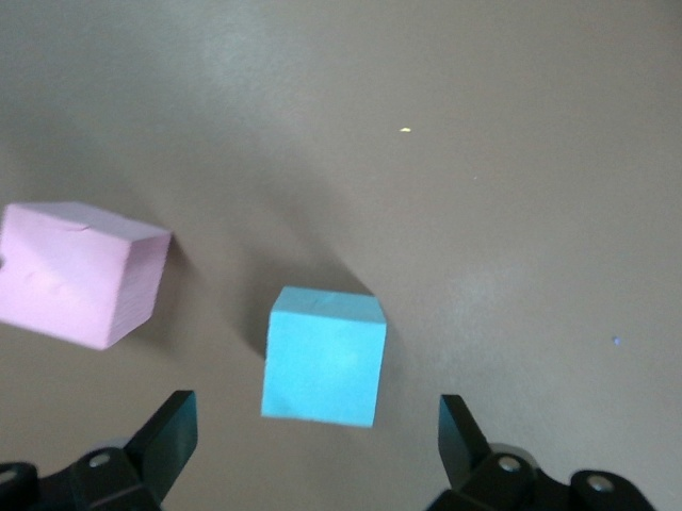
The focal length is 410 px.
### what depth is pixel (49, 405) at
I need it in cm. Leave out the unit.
27.8

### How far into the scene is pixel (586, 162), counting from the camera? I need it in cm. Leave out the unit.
26.5

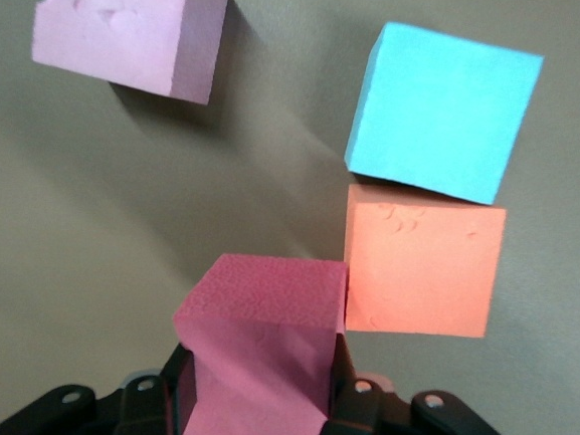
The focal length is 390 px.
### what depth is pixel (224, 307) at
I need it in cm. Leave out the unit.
13.8

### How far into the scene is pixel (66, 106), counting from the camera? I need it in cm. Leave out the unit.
22.7

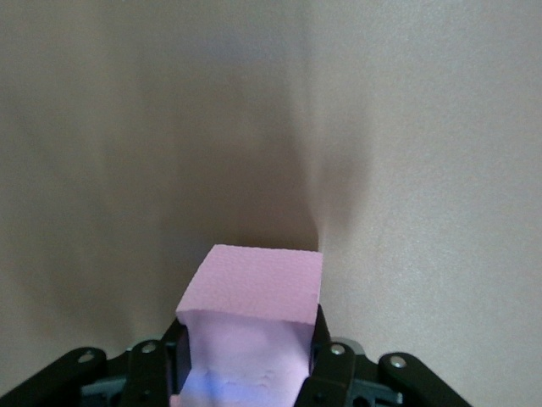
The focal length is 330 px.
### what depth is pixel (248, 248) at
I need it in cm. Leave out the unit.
17.6

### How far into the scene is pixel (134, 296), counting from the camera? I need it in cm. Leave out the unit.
21.4

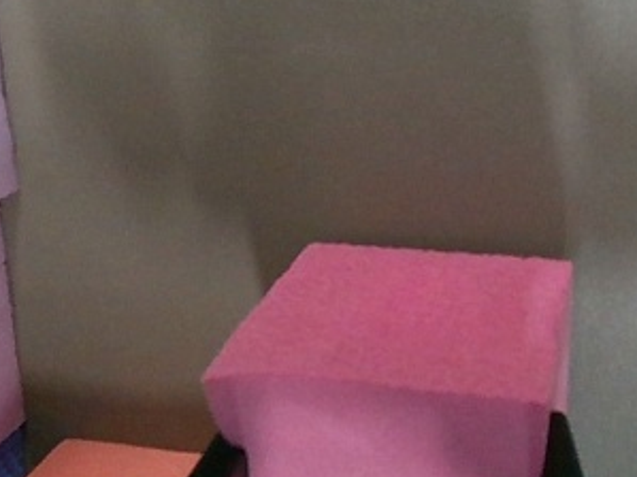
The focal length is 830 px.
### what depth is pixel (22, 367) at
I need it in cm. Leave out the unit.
23.5

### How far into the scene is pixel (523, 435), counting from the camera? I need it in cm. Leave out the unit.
12.7

